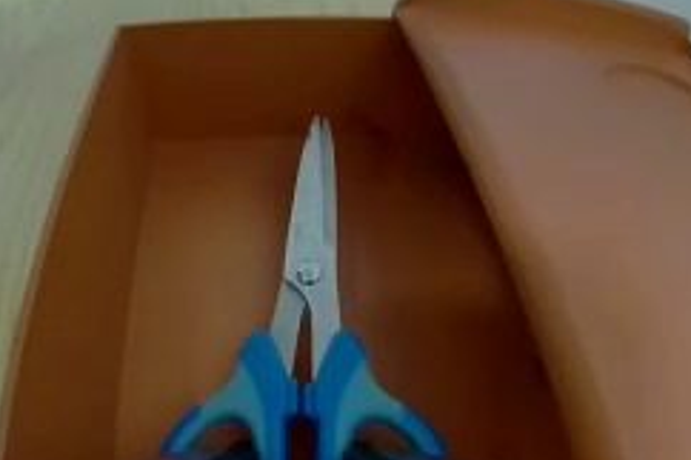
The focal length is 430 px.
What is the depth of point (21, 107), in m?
0.189
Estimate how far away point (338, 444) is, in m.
0.096
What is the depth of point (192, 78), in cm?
16.1
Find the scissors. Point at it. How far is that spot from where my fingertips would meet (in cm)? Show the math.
Where the fingertips would meet: pixel (273, 438), depth ≈ 10.7 cm
Scissors: pixel (261, 395), depth ≈ 10.5 cm
Ahead = object depth - fingertip depth = 10.5 - 10.7 = -0.2 cm
Right of the fingertips ≈ -0.3 cm
Down from the fingertips ≈ -1.3 cm
Straight-line distance = √(ahead² + right² + down²) = √((-0.2)² + (-0.3)² + (-1.3)²) = 1.3 cm
